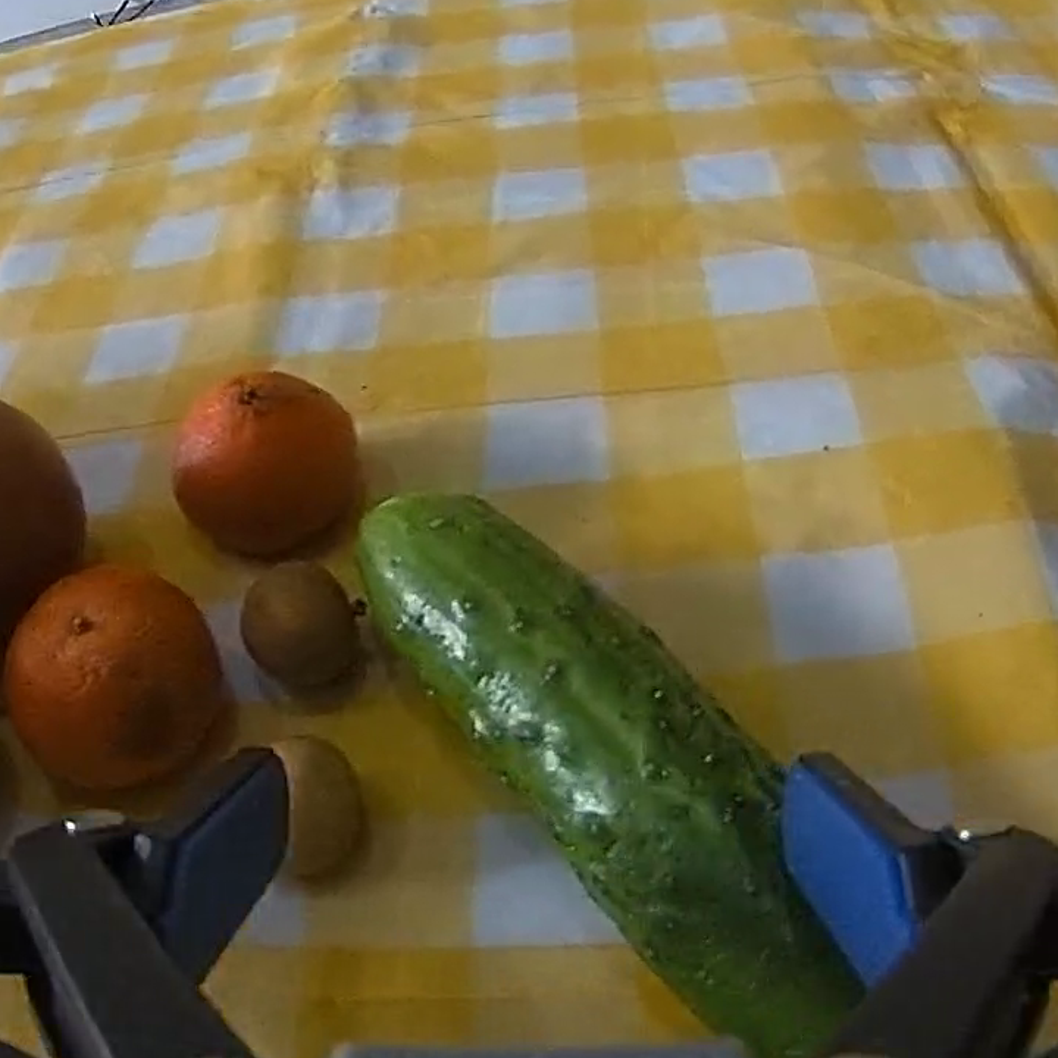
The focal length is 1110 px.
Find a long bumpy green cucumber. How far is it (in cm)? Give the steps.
Location: (598, 739)
Endpoints: (542, 825), (705, 689)
Size in the image = √((705 − 542)² + (825 − 689)²) = 212 px
Real size ≈ 3.6 cm
Depth = focal length × real size ÷ size in the image = 1110 × 3.6 ÷ 212 = 18.8 cm
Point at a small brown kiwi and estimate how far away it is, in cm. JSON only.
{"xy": [321, 803], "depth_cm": 19.4}
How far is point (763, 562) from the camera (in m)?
0.241
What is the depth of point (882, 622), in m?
0.227
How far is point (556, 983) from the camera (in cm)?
18.6
